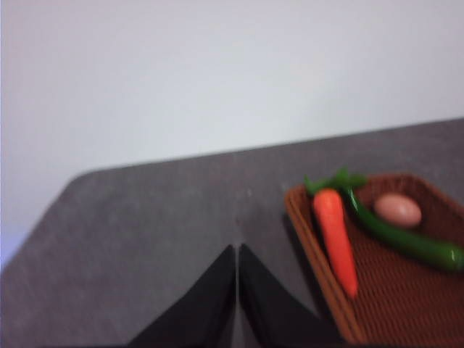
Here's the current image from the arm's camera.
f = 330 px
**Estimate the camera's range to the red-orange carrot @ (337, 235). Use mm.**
From where the picture was taken, the red-orange carrot @ (337, 235) is about 394 mm away.

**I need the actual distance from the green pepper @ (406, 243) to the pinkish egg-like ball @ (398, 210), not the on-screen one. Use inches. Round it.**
The Euclidean distance from the green pepper @ (406, 243) to the pinkish egg-like ball @ (398, 210) measures 2 in.

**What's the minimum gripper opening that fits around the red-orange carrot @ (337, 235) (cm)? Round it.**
To grasp the red-orange carrot @ (337, 235), the gripper must open about 3 cm.

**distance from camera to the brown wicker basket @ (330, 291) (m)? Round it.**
The distance between the lens and the brown wicker basket @ (330, 291) is 0.30 m.

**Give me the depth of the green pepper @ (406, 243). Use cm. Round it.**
The distance from the camera to the green pepper @ (406, 243) is 39 cm.

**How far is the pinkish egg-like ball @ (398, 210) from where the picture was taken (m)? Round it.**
From the viewpoint of this photo, the pinkish egg-like ball @ (398, 210) is 0.43 m away.

